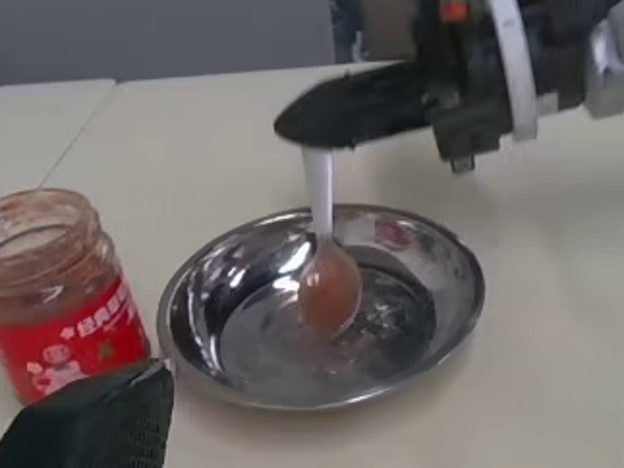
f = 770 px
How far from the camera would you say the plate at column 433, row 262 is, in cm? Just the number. 34.0
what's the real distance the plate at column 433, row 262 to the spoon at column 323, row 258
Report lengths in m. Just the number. 0.049
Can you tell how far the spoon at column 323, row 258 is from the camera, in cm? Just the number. 33.8
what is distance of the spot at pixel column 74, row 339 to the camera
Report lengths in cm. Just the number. 29.0
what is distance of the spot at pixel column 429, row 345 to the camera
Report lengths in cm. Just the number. 30.6
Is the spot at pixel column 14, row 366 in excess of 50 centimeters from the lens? No
